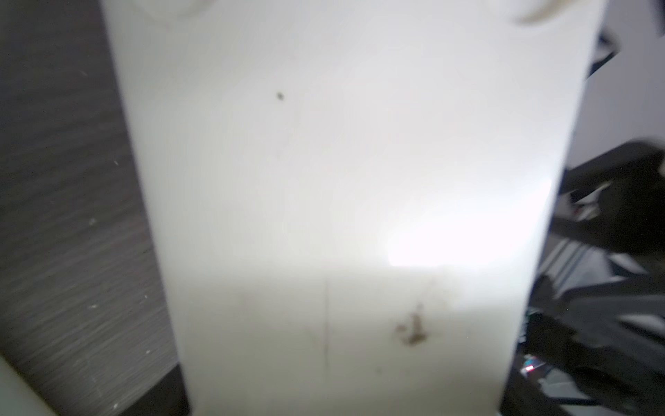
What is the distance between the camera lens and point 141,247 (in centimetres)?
17.9

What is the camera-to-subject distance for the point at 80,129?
0.167 metres

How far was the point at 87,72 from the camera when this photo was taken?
0.556ft

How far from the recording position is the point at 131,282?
17.5 centimetres

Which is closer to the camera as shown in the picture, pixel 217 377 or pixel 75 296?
pixel 217 377

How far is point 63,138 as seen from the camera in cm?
16.3

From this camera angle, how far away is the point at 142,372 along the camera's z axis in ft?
0.577

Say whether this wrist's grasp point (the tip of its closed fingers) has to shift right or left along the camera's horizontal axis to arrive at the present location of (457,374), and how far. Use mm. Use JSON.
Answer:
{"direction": "right", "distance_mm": 27}

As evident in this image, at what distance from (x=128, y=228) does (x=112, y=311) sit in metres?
0.056

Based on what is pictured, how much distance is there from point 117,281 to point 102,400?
3.08 inches

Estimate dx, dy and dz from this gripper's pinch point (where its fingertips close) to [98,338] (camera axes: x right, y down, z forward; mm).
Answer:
(-172, 42, 71)

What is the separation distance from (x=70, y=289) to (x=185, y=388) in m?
0.179

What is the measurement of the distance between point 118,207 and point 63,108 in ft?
0.238

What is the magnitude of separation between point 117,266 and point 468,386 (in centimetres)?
22.8

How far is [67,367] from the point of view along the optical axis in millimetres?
159

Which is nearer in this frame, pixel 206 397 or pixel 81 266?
pixel 206 397

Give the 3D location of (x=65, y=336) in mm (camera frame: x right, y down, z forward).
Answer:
(-188, 87, 159)

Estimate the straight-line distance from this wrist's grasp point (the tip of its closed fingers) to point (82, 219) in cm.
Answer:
19.9

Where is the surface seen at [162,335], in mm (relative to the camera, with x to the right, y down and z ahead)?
(-138, 99, 182)

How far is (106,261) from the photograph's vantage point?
17.0cm

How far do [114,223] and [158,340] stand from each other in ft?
0.297

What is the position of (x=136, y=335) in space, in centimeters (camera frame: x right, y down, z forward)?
(-15.3, 9.5, 17.5)

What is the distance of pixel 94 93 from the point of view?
0.171m

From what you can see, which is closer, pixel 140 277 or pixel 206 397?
pixel 206 397

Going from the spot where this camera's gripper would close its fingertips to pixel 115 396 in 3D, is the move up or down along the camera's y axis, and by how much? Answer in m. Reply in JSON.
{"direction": "down", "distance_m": 0.083}
